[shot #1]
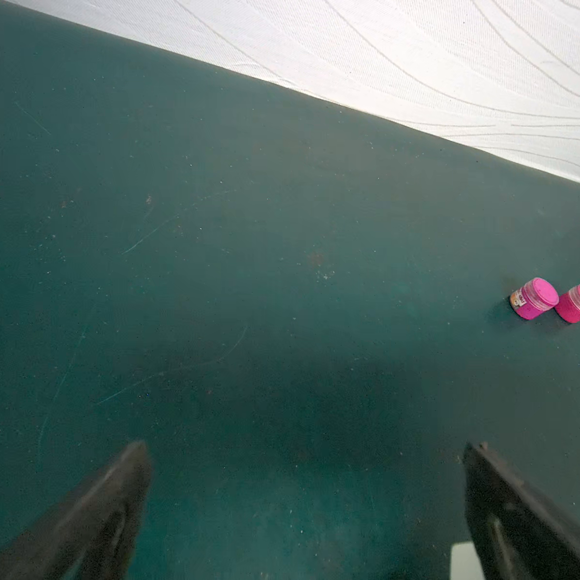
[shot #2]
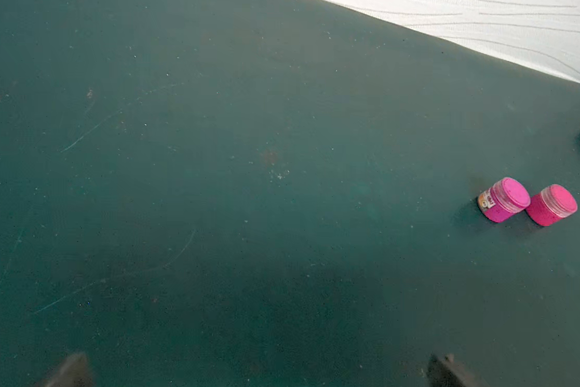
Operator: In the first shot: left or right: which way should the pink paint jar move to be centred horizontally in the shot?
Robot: left
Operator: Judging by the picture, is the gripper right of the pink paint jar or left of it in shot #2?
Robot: left
